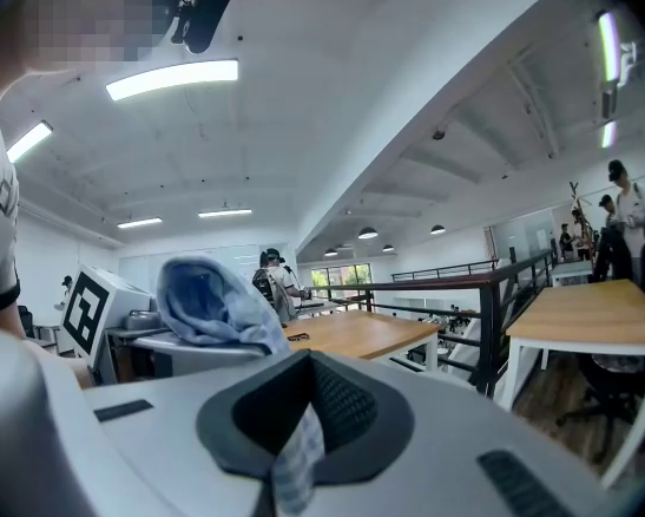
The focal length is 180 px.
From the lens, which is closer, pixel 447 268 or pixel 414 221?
pixel 447 268

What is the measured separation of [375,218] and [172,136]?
246.51 inches

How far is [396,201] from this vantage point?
5.576 meters

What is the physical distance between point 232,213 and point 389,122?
3397 millimetres

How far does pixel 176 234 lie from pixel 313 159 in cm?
412.3

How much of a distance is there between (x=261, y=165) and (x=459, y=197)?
615.9 centimetres

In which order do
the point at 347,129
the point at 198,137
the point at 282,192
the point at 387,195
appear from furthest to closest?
the point at 387,195 → the point at 282,192 → the point at 198,137 → the point at 347,129

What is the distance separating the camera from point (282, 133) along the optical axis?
2708mm

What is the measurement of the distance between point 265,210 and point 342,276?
3762mm

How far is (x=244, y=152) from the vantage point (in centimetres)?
295.8

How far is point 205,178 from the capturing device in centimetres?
334.8

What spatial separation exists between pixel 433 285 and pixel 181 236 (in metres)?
5.564

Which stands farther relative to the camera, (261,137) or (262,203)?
(262,203)

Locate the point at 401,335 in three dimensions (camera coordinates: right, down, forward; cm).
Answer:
(40.8, 39.3, 83.0)

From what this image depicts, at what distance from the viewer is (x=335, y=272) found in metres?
6.876

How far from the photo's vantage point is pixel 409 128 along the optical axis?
3.578ft

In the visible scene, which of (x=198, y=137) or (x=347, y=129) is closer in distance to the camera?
(x=347, y=129)

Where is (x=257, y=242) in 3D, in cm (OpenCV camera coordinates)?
(-177.3, -44.4, 470.8)

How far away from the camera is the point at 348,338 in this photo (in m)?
0.929

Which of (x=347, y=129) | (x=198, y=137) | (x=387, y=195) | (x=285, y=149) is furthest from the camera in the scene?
(x=387, y=195)

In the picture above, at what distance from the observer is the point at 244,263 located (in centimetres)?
449.9

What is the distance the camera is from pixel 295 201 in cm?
468.5

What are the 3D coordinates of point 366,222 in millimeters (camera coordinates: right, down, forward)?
(1646, -1364, 6607)
